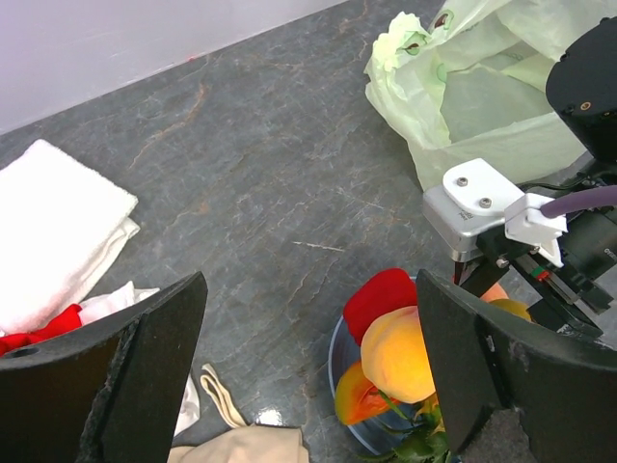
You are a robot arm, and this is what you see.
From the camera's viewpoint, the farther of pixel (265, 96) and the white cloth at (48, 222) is pixel (265, 96).
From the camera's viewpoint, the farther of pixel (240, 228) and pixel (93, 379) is pixel (240, 228).
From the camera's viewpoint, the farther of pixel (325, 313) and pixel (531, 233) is pixel (325, 313).
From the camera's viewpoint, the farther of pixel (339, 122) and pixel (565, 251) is pixel (339, 122).
